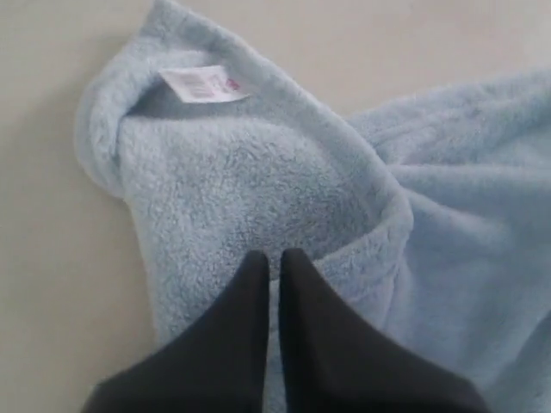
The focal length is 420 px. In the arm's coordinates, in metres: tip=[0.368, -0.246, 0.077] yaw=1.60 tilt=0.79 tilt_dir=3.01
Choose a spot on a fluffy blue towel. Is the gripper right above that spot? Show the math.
Fluffy blue towel: at (267, 171)
Where the gripper would land: (246, 329)
Offset right in the picture ≈ 0.005 m
Offset up in the picture ≈ 0.071 m
Picture right, in the arm's axes = (cos(yaw), sin(yaw)) = (cos(1.60), sin(1.60)) = (-0.029, 1.000)
Picture up, in the arm's axes = (-sin(yaw), cos(yaw)) = (-1.000, -0.029)
Move = offset right * picture right + offset up * picture up = 0.005 * (-0.029, 1.000) + 0.071 * (-1.000, -0.029) = (-0.071, 0.003) m
Goal = tip + move = (0.368, -0.246) + (-0.071, 0.003) = (0.297, -0.243) m
Length of the move = sqrt((-0.071)^2 + 0.003^2) = 0.071 m
Lined up (within 0.02 m)? 0.071 >= 0.02, so no
